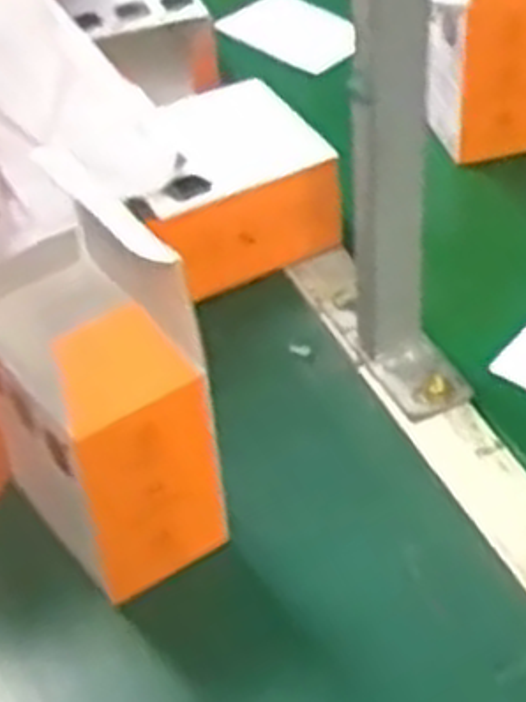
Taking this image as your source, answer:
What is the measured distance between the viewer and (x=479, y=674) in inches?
21.09

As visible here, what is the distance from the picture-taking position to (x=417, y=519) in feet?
1.978

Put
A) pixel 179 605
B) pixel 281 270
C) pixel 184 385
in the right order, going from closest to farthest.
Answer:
pixel 184 385 < pixel 179 605 < pixel 281 270

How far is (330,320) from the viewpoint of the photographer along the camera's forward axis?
2.283 ft

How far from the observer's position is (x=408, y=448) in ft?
2.078

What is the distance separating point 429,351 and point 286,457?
98mm

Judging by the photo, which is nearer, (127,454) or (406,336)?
(127,454)

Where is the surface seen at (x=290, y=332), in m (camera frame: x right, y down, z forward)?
(0.015, -0.009, 0.689)

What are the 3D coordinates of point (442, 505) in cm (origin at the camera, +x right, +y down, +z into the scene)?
(8.5, 7.4, 60.6)

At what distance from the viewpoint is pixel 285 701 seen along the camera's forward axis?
1.770ft

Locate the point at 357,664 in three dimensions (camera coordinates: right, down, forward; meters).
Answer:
(0.041, 0.136, 0.551)

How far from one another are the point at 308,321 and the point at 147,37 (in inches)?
9.04

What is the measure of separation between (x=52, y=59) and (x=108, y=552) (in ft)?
0.793

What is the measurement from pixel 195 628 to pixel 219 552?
0.133 feet

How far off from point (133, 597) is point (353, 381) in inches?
6.73

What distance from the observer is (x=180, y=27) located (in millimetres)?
810

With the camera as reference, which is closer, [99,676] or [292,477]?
[99,676]

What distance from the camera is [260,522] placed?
60.7 centimetres

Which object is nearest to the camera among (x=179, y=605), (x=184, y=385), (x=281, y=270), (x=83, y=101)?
(x=184, y=385)

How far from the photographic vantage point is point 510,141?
0.789 metres

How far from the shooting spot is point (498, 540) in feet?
1.898

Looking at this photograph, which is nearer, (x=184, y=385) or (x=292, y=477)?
(x=184, y=385)

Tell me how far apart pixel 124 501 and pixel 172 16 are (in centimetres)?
38.9
